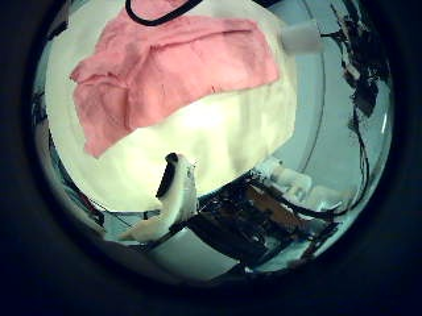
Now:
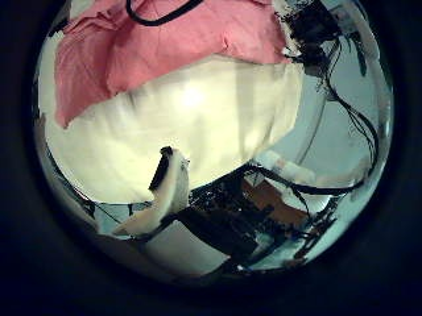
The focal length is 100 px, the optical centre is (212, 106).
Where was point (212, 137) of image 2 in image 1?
[212, 154]
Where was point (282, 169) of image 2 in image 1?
[281, 176]
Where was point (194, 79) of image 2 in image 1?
[193, 113]
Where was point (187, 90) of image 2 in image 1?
[189, 121]
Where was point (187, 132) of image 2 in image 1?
[191, 151]
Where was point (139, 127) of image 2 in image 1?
[154, 150]
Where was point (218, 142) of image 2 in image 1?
[217, 157]
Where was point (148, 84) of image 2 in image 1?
[159, 120]
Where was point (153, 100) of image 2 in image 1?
[164, 131]
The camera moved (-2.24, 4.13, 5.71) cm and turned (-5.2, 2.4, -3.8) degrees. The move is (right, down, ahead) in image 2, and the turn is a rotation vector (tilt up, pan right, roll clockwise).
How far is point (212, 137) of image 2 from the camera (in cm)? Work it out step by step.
Same point in image 1: (212, 154)
Lens distortion: small
Without the rotation = (212, 154) rotated by (5.2, -2.4, 3.8) degrees = (205, 143)
Parallax in x = 205 - 212 = -7 px, too small to triangulate
Depth by eye: about 24.1 cm
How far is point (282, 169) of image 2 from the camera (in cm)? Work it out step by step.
Same point in image 1: (281, 176)
Lens distortion: too large to triangulate
Depth by eye: about 31.9 cm
